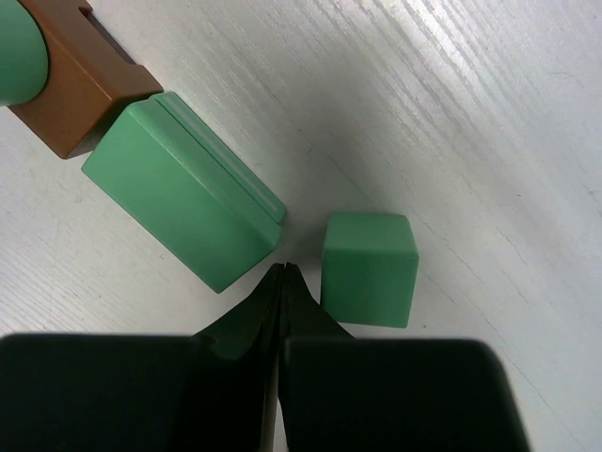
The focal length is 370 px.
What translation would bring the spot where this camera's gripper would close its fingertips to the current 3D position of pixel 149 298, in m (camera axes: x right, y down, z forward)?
(-0.064, 0.015, 0.021)

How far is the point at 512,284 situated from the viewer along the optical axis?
0.470ft

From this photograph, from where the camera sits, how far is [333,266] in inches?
4.60

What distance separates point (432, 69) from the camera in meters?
0.115

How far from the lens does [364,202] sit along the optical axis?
0.450 ft

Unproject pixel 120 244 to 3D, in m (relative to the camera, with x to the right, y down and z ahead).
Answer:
(-0.078, 0.006, 0.159)

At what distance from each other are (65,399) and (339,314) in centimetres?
10.1

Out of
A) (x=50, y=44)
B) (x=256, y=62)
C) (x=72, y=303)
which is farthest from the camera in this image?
(x=72, y=303)

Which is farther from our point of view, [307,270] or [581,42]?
[307,270]

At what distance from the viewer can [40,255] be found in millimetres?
168

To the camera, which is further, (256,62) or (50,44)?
(256,62)

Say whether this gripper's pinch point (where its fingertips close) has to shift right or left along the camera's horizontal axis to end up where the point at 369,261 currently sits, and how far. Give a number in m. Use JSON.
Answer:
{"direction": "right", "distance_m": 0.027}

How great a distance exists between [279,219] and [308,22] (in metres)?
0.064

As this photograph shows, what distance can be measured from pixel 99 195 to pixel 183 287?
0.172ft

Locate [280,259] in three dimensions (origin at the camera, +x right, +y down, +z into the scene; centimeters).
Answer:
(-0.8, 1.1, 15.2)

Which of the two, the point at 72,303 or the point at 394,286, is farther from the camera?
the point at 72,303

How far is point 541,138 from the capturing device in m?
0.119

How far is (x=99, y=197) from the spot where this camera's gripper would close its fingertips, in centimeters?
8.3

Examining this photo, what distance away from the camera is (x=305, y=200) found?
0.459 ft

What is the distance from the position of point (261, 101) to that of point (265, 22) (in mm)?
24

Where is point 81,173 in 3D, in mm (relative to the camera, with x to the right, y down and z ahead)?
(-89, -23, 147)

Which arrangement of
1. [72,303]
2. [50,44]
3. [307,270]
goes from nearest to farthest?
[50,44] → [307,270] → [72,303]

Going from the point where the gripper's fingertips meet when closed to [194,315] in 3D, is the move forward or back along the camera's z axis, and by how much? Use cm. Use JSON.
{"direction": "forward", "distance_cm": 2.2}

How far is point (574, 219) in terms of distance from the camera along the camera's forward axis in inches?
5.08

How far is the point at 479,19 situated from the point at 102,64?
111mm

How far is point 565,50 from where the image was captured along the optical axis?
0.354 ft

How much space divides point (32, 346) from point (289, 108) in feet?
0.356
